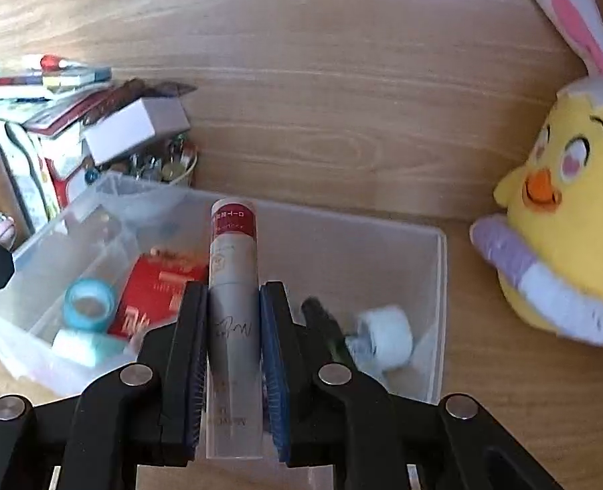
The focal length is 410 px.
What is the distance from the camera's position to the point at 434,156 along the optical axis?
0.36 meters

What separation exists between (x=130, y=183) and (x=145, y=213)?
0.03 m

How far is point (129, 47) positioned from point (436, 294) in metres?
0.35

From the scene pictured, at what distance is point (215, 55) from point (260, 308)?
296 mm

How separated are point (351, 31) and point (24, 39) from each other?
36.3cm

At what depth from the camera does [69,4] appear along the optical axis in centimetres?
31.9

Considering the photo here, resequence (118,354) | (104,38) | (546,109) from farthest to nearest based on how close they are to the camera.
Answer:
(104,38), (546,109), (118,354)

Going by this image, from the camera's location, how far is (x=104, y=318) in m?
0.26

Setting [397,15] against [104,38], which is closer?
[397,15]

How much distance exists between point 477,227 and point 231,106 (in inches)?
9.48

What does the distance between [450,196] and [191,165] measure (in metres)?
0.24

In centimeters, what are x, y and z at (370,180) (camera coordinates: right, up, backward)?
(6.6, 5.9, -38.4)

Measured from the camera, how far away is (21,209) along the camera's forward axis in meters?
0.33

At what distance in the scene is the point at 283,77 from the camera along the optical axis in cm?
33.9

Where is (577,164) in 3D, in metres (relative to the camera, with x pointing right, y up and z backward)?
(0.175, 0.042, -0.213)

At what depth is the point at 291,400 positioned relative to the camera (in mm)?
77

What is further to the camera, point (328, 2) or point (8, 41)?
point (8, 41)

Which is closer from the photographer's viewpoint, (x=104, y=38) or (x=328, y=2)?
(x=328, y=2)

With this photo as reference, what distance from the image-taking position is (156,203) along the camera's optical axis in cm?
30.3

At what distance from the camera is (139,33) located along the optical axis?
1.093 feet

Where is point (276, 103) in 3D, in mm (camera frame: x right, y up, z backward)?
(-20, 126, -356)

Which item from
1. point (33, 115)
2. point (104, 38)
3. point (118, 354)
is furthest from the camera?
point (104, 38)

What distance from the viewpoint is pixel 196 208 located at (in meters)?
0.29
